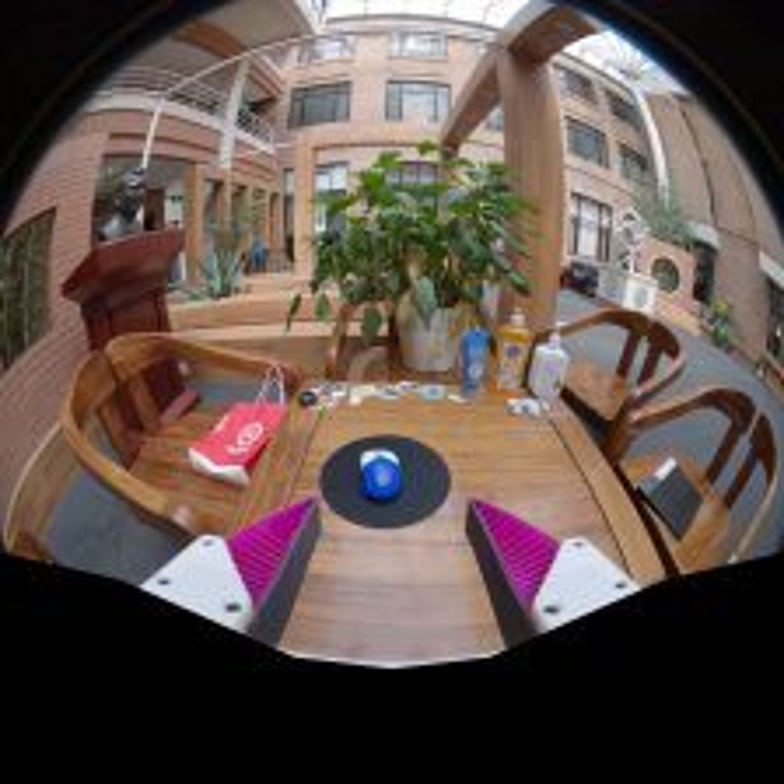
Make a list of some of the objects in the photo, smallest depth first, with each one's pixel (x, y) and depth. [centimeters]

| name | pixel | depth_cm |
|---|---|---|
| blue computer mouse | [379, 470] | 44.7 |
| round black mat | [428, 481] | 48.5 |
| yellow bottle | [512, 341] | 65.4 |
| blue tube | [477, 341] | 67.5 |
| white pump bottle | [547, 372] | 68.8 |
| red shopping bag | [239, 439] | 76.5 |
| wooden chair | [603, 397] | 106.0 |
| wooden chair | [379, 362] | 131.5 |

